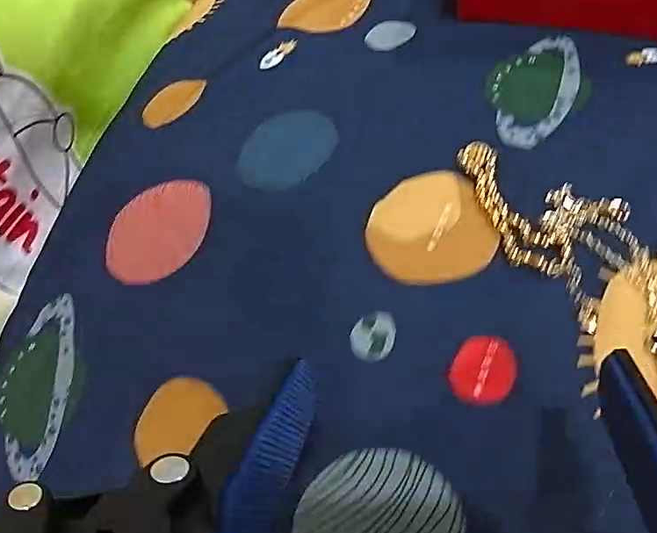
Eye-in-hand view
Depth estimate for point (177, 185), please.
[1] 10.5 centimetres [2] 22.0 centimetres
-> 2
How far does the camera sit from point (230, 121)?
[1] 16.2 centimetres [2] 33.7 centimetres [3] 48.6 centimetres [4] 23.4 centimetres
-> 4
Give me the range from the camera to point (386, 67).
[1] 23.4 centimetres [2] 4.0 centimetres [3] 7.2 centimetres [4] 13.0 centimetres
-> 1
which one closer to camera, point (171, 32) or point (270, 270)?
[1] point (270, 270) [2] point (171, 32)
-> 1
